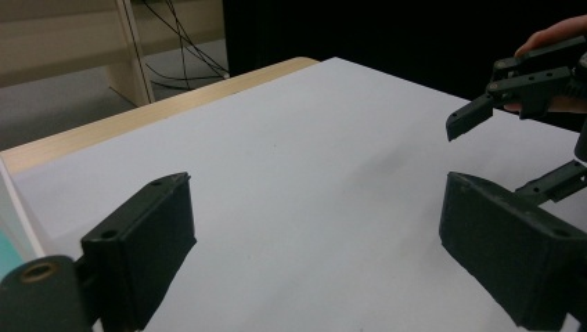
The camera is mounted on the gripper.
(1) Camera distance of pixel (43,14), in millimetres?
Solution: 1200 mm.
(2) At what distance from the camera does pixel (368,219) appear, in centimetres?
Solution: 29.2 cm.
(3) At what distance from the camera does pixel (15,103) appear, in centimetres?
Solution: 175.1 cm.
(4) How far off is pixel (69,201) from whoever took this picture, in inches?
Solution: 11.3 in.
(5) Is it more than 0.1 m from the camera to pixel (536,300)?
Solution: No.
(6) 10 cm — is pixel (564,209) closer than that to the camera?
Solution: No.
